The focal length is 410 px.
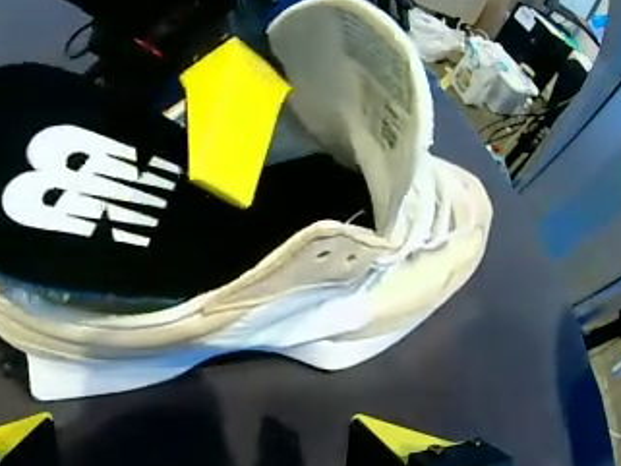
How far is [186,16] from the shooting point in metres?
0.133

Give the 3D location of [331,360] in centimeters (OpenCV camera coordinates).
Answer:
(1.3, 6.6, 20.8)

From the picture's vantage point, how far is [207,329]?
12.0cm

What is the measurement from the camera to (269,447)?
18.5 cm

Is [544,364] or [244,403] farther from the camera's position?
[544,364]

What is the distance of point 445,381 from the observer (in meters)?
0.238

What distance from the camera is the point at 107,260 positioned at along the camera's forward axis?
3.24 inches

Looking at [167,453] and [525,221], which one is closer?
[167,453]

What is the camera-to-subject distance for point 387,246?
13.8 centimetres

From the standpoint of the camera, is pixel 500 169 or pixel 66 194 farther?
pixel 500 169

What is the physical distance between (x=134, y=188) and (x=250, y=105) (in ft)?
0.119

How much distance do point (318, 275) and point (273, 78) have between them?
61mm

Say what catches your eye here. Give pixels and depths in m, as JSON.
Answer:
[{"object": "black insole", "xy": [72, 192], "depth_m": 0.077}]

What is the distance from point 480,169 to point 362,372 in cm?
23.9

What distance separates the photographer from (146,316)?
113 mm

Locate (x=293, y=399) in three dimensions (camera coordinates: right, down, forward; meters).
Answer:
(-0.006, 0.086, 0.202)

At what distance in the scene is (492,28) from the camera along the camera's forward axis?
91.64 inches

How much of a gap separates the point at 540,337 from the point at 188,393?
0.893ft
